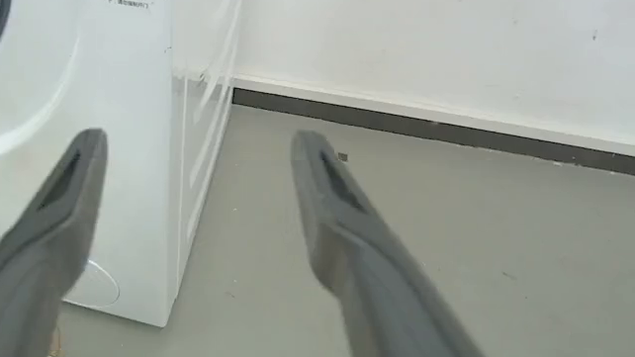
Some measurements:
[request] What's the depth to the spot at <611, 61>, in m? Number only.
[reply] 0.911
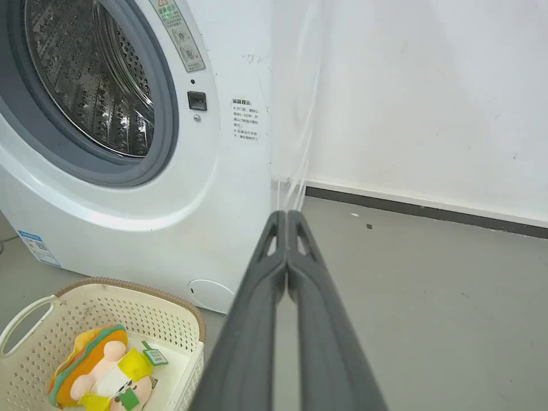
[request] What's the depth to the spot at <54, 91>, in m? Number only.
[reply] 0.526
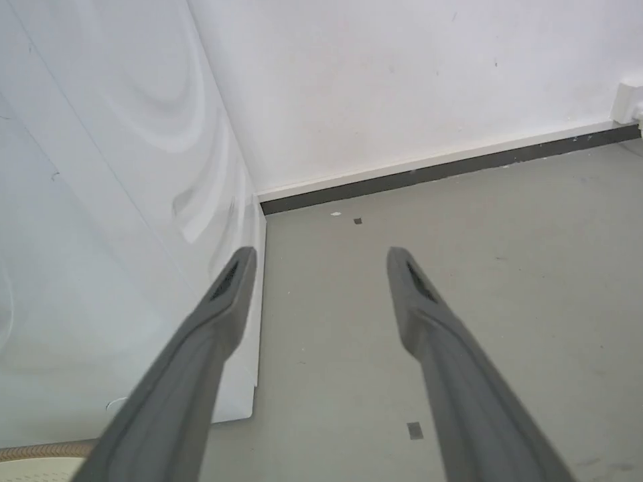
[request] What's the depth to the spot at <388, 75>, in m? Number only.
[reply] 0.672
